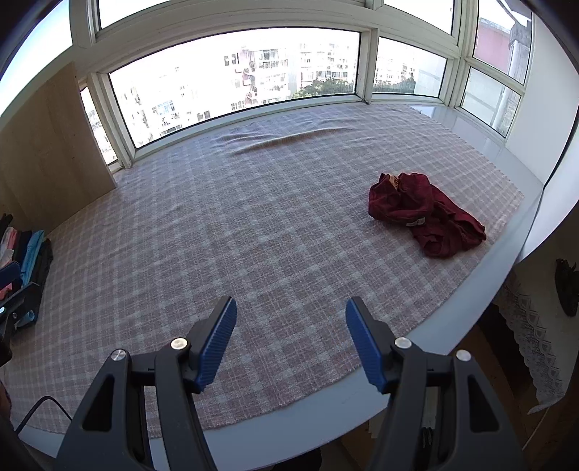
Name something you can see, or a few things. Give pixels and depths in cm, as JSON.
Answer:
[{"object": "crumpled dark red garment", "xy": [423, 214], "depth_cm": 32.9}]

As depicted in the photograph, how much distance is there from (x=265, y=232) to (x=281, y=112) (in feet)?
1.70

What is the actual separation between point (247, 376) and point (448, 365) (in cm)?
23.6

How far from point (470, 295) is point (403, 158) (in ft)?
1.23

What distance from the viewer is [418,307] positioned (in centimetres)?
27.6

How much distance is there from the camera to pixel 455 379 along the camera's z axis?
0.05m

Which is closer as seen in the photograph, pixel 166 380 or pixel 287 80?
pixel 166 380

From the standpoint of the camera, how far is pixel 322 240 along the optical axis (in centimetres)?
35.1

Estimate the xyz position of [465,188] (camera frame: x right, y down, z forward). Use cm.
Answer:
(45.7, -13.9, 43.1)

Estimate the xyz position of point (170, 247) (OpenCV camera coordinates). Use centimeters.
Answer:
(-20.6, 1.0, 35.1)

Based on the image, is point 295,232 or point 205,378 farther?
point 295,232

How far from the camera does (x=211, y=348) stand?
79 mm

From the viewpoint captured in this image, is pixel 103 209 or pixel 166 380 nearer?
pixel 166 380

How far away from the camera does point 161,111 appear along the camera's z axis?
0.51 metres

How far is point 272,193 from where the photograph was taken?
1.374 feet

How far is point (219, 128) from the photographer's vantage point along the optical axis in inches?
24.19

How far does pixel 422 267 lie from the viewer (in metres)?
0.31

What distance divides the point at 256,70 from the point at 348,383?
80.2cm
